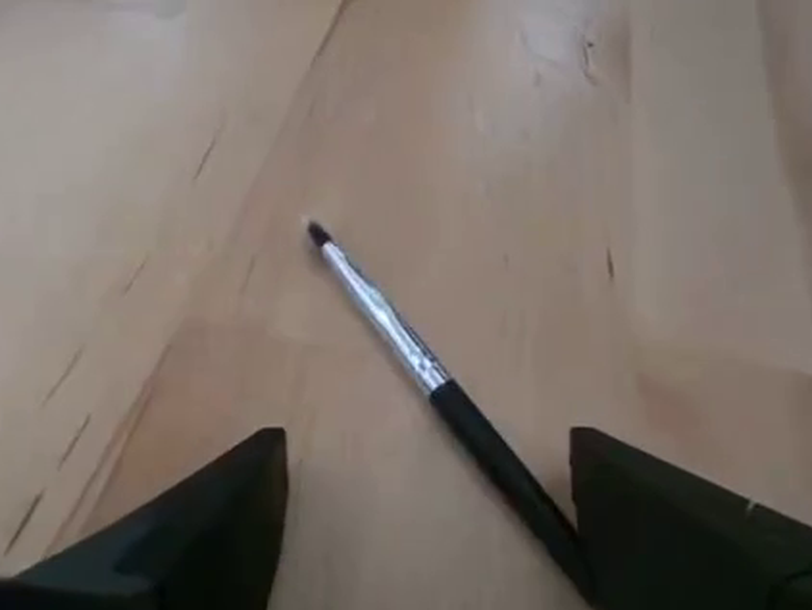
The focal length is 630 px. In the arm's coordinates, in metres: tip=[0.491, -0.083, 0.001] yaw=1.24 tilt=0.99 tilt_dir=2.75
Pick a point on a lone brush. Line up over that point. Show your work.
Lone brush: at (431, 378)
Where the gripper would land: (430, 466)
Offset right in the picture: about 0.001 m
Offset up in the picture: about 0.016 m
Picture right, in the arm's axes = (cos(yaw), sin(yaw)) = (cos(1.24), sin(1.24)) = (0.325, 0.946)
Picture up, in the arm's axes = (-sin(yaw), cos(yaw)) = (-0.946, 0.325)
Move = offset right * picture right + offset up * picture up = 0.001 * (0.325, 0.946) + 0.016 * (-0.946, 0.325) = (-0.015, 0.006) m
New position = tip + move = (0.491, -0.083) + (-0.015, 0.006) = (0.476, -0.077) m
Length of the move = sqrt((-0.015)^2 + 0.006^2) = 0.016 m
Lined up already (within 0.02 m)? 0.016 < 0.02, so yes
